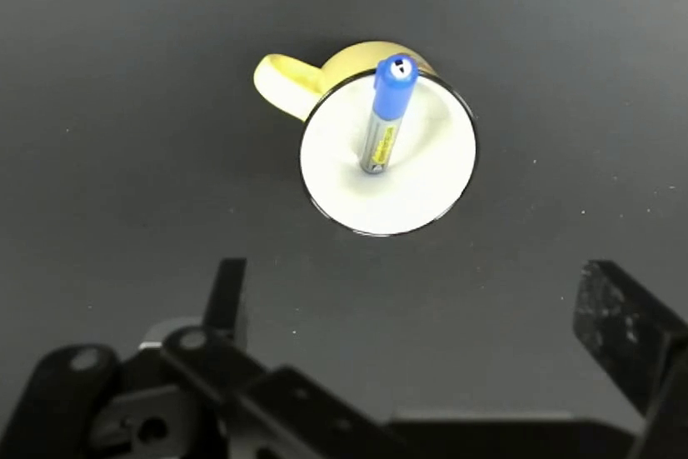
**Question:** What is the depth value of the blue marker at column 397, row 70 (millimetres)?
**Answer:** 276 millimetres

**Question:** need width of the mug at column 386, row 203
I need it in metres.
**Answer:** 0.088 metres

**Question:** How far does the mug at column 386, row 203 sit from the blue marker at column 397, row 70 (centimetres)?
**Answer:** 8.6 centimetres

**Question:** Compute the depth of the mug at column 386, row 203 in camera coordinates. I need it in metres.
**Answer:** 0.338 metres

